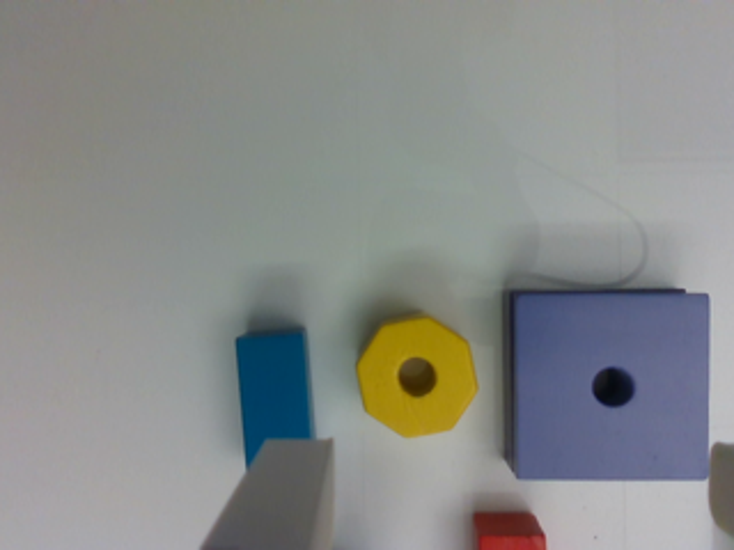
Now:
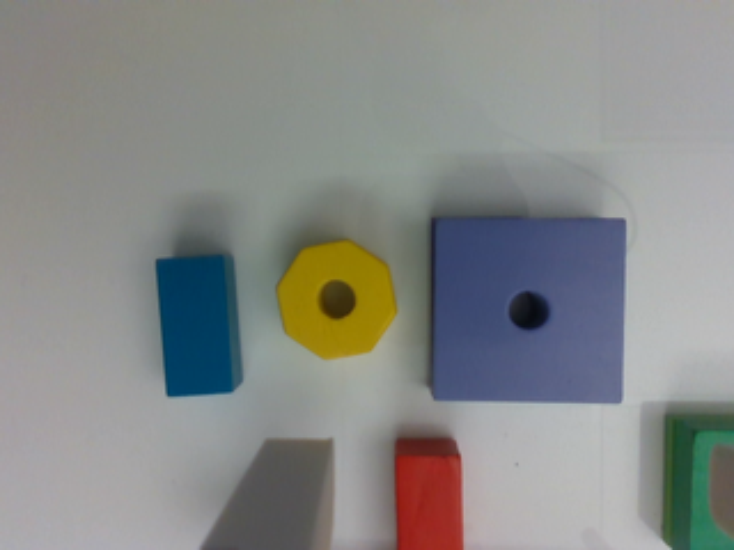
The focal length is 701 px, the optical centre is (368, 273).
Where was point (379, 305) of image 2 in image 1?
[460, 383]
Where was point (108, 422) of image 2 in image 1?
[183, 498]
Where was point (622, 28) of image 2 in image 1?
[694, 98]
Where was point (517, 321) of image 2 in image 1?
[600, 398]
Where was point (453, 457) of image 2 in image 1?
[537, 536]
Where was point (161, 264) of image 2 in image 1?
[241, 342]
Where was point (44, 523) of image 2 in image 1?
out of view
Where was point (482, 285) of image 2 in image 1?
[565, 361]
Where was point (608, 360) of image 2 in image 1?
[695, 437]
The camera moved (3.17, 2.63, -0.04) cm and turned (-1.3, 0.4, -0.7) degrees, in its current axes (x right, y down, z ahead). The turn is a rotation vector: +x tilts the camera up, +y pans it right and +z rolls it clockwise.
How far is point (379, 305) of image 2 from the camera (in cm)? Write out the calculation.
Match in image 1: (460, 383)
Lens distortion: small
Without the rotation = (460, 383) rotated by (1.3, -0.4, 0.7) degrees = (453, 368)
Shift in x = 453 - 379 = 74 px
Pixels from centre = 453 - 368 = 85 px
Depth = (focal length × move right - pixels from centre × move ahead) / shift = (701 × 3.17 - 85 × (-0.04)) / 74 = (2222.17 - (-3.4)) / 74 = 2225.57 / 74 = 30.1 cm
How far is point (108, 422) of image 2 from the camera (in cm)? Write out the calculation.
Match in image 1: (183, 498)
Lens distortion: small
Without the rotation = (183, 498) rotated by (1.3, -0.4, 0.7) degrees = (176, 479)
Shift in x = 176 - 108 = 68 px
Pixels from centre = 176 - 368 = -192 px
Depth = (focal length × move right - pixels from centre × move ahead) / shift = (701 × 3.17 - (-192) × (-0.04)) / 68 = (2222.17 - 7.68) / 68 = 2214.49 / 68 = 32.6 cm
